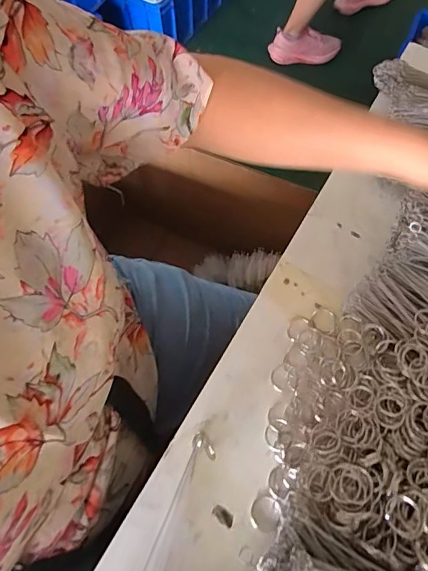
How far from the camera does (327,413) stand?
0.395 meters

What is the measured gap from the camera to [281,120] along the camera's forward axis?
1.057ft

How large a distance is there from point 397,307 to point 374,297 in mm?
22

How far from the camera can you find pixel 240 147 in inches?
14.24

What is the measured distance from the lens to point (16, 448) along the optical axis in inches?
10.02

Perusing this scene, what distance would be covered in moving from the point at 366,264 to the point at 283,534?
10.03 inches

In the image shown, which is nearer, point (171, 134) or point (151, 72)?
point (151, 72)

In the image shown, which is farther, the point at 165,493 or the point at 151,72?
the point at 165,493

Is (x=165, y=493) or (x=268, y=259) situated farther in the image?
(x=268, y=259)

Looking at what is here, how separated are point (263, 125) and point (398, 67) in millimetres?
302

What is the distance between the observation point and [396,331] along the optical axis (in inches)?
15.79

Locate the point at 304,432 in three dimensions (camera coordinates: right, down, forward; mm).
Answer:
(80, 122, 390)

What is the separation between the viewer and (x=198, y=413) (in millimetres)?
408

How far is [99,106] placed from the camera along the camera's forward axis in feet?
0.911

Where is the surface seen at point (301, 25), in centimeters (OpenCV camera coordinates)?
(34.7, -102.8, 149.1)

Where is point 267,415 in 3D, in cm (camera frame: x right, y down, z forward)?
(5.0, 11.2, 40.6)

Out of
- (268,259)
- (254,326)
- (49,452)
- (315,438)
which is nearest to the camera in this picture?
(49,452)

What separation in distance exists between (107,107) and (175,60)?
0.075 m

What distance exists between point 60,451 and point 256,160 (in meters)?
0.263

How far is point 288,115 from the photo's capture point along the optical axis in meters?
0.318

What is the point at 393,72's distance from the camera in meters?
0.500

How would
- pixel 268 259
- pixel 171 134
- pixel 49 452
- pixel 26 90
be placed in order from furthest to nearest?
1. pixel 268 259
2. pixel 171 134
3. pixel 49 452
4. pixel 26 90

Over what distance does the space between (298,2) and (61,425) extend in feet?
5.495
